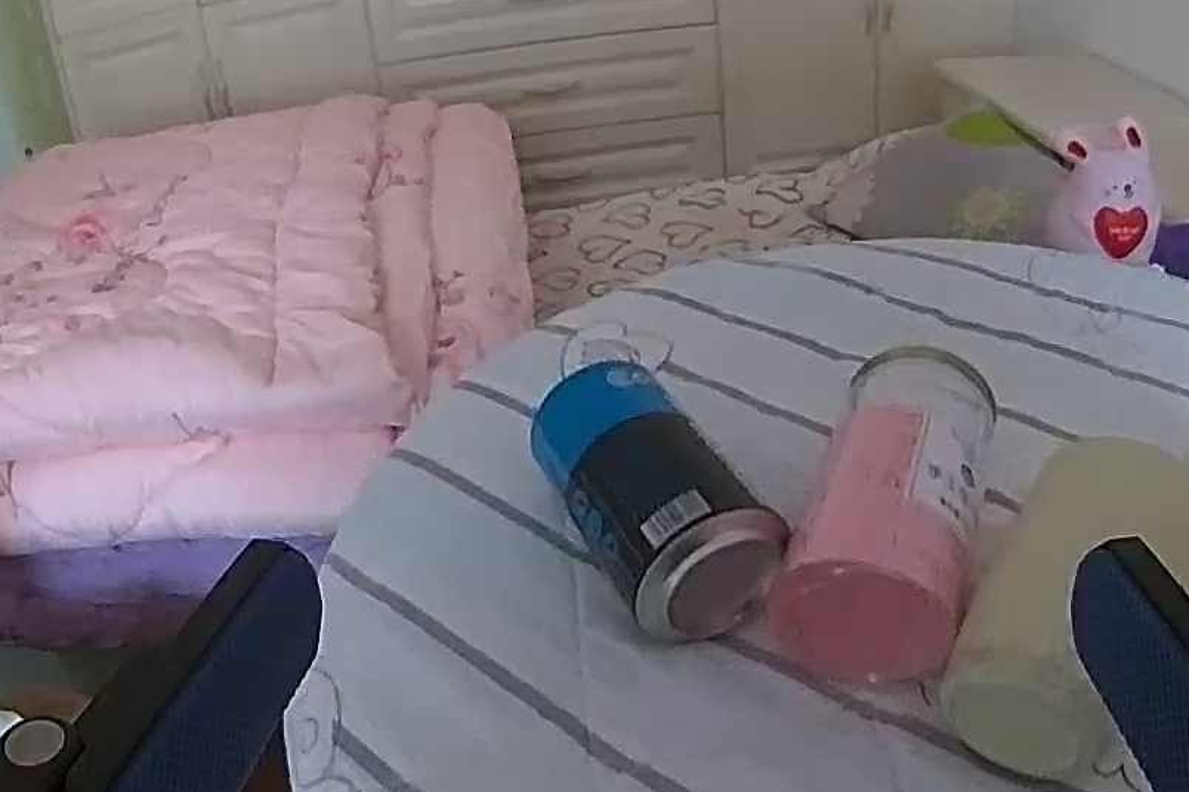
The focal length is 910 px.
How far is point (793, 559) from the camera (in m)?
0.291
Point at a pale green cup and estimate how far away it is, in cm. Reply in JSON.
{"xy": [1049, 613], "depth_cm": 24.9}
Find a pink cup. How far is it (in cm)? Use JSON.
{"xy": [888, 507], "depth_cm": 29.5}
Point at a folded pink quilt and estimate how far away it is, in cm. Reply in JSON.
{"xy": [164, 331], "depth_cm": 83.4}
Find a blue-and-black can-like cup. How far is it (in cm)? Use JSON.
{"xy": [652, 492], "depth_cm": 31.8}
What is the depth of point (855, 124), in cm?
223.3
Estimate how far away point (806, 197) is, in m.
1.684
